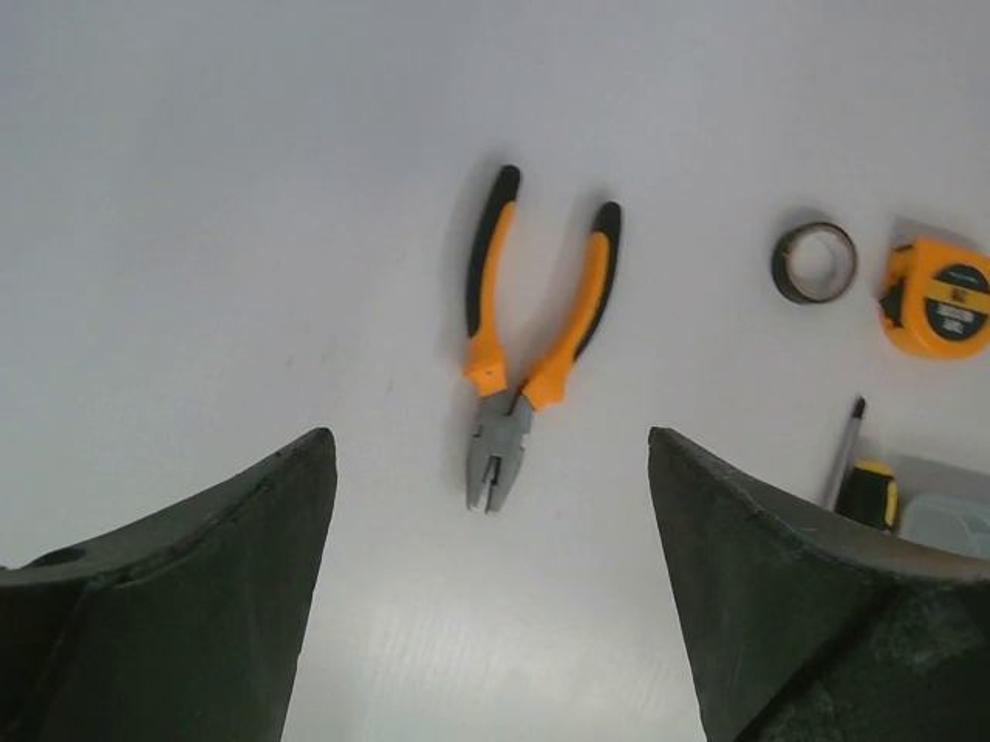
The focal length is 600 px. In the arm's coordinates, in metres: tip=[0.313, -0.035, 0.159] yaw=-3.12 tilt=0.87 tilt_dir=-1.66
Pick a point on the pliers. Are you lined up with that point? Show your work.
Pliers: pixel (506, 410)
Where the gripper would land, going straight down: (454, 405)
Gap right in the picture ≈ 0.024 m
Gap up in the picture ≈ -0.002 m
Picture right, in the arm's axes = (cos(yaw), sin(yaw)) = (cos(-3.12), sin(-3.12)) = (-1.000, -0.022)
Picture up, in the arm's axes = (-sin(yaw), cos(yaw)) = (0.022, -1.000)
Move = gap right × picture right + gap up × picture up = 0.024 × (-1.000, -0.022) + (-0.002) × (0.022, -1.000) = (-0.024, 0.001) m
Target = tip + move = (0.313, -0.035) + (-0.024, 0.001) = (0.289, -0.034) m
Length of the move = √((-0.024)² + 0.001²) = 0.024 m
Lined up (within 0.02 m)? 0.024 ≥ 0.02, so no
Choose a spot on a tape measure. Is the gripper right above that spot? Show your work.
Tape measure: pixel (936, 286)
Where the gripper would land, going straight down: (454, 405)
Gap right in the picture ≈ 0.245 m
Gap up in the picture ≈ 0.059 m
Picture right, in the arm's axes = (cos(yaw), sin(yaw)) = (cos(-3.12), sin(-3.12)) = (-1.000, -0.022)
Picture up, in the arm's axes = (-sin(yaw), cos(yaw)) = (0.022, -1.000)
Move = gap right × picture right + gap up × picture up = 0.245 × (-1.000, -0.022) + 0.059 × (0.022, -1.000) = (-0.244, -0.064) m
Target = tip + move = (0.313, -0.035) + (-0.244, -0.064) = (0.069, -0.099) m
Length of the move = √((-0.244)² + (-0.064)²) = 0.252 m
Lined up (within 0.02 m)? 0.252 ≥ 0.02, so no
